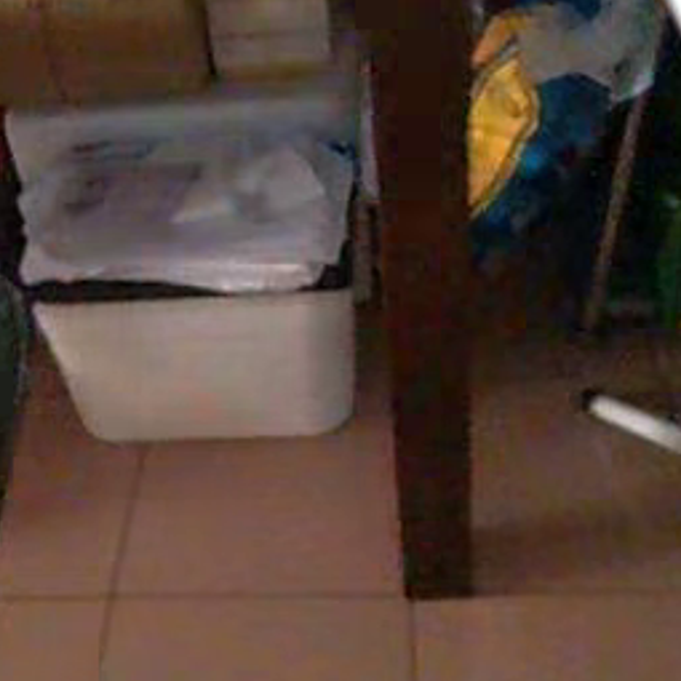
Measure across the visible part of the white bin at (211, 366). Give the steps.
True size ≈ 28.8 cm
Opposite edges: (65, 374), (353, 359)
Apparent size = √((353 - 65)² + (374 - 359)²) = 288 px
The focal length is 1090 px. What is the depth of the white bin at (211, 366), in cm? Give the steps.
Distance = focal length · true size / apparent size = 1090 · 28.8 / 288 = 109.0 cm
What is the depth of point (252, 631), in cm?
94.4
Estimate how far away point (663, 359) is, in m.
1.15
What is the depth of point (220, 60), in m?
1.15
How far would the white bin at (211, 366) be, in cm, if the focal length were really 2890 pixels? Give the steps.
Distance = focal length · true size / apparent size = 2890 · 28.8 / 288 = 289.0 cm
